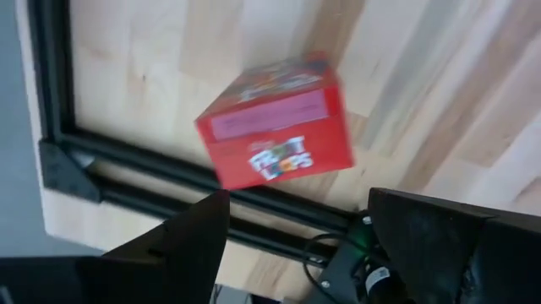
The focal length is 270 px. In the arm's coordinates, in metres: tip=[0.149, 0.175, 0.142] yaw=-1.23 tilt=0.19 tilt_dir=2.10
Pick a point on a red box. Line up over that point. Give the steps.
Red box: at (271, 125)
Spot straight below the gripper: (304, 172)
Gap right in the image ~ -0.016 m
Gap up in the image ~ 0.025 m
Image right, in the arm's axes = (cos(yaw), sin(yaw)) = (cos(-1.23), sin(-1.23)) = (0.334, -0.942)
Image up, in the arm's axes = (-sin(yaw), cos(yaw)) = (0.942, 0.334)
Move = gap right * image right + gap up * image up = -0.016 * (0.334, -0.942) + 0.025 * (0.942, 0.334) = (0.018, 0.023) m
Goal = tip + move = (0.149, 0.175) + (0.018, 0.023) = (0.167, 0.198) m
Distance to move = sqrt(0.018**2 + 0.023**2) = 0.029 m
Already lined up (within 0.02 m)? 0.029 >= 0.02, so no
